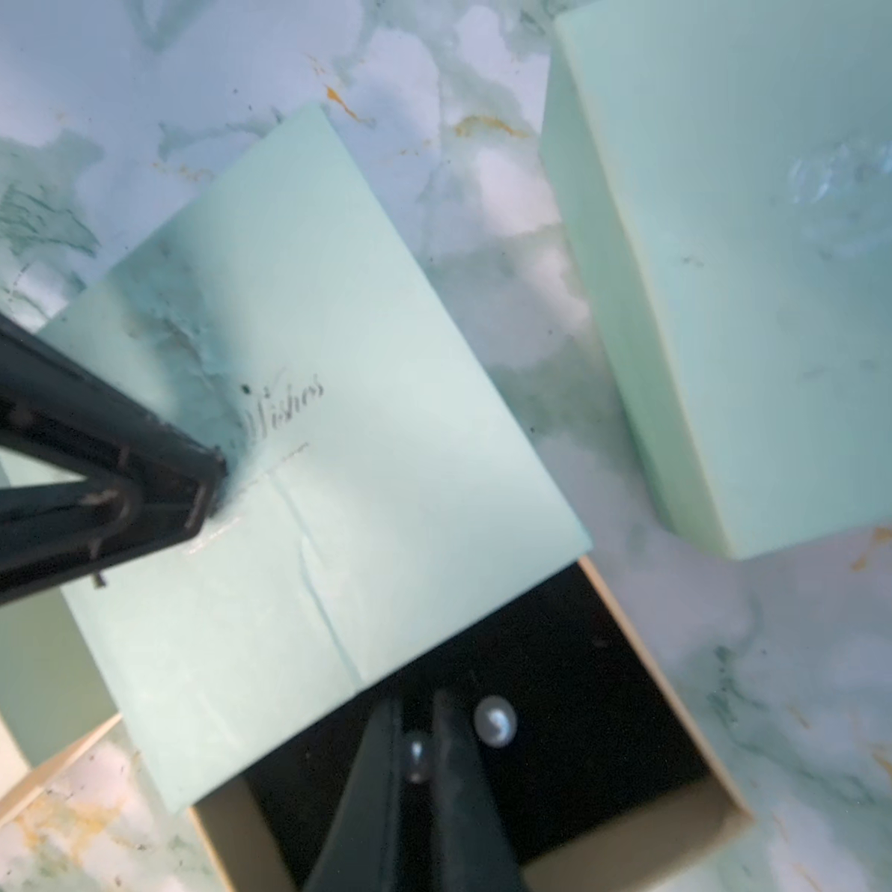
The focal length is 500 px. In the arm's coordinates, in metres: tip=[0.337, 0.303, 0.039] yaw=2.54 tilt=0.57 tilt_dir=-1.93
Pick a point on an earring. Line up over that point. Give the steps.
Earring: at (416, 758)
Going straight down, the gripper lands at: (399, 726)
Gap right in the picture ≈ 0.005 m
Gap up in the picture ≈ 0.003 m
Picture right, in the arm's axes = (cos(yaw), sin(yaw)) = (cos(2.54), sin(2.54)) = (-0.824, 0.566)
Picture up, in the arm's axes = (-sin(yaw), cos(yaw)) = (-0.566, -0.824)
Move = gap right × picture right + gap up × picture up = 0.005 × (-0.824, 0.566) + 0.003 × (-0.566, -0.824) = (-0.006, 0.000) m
Target = tip + move = (0.337, 0.303) + (-0.006, 0.000) = (0.331, 0.303) m
Length of the move = √((-0.006)² + 0.000²) = 0.006 m
Lined up already (within 0.02 m)? 0.006 < 0.02, so yes
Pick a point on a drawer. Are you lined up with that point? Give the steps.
Drawer: at (661, 839)
Going straight down, the gripper lands at: (399, 726)
Gap right in the picture ≈ 0.044 m
Gap up in the picture ≈ -0.011 m
Picture right, in the arm's axes = (cos(yaw), sin(yaw)) = (cos(2.54), sin(2.54)) = (-0.824, 0.566)
Picture up, in the arm's axes = (-sin(yaw), cos(yaw)) = (-0.566, -0.824)
Move = gap right × picture right + gap up × picture up = 0.044 × (-0.824, 0.566) + (-0.011) × (-0.566, -0.824) = (-0.030, 0.034) m
Target = tip + move = (0.337, 0.303) + (-0.030, 0.034) = (0.307, 0.337) m
Length of the move = √((-0.030)² + 0.034²) = 0.045 m
Lined up (within 0.02 m)? 0.045 ≥ 0.02, so no
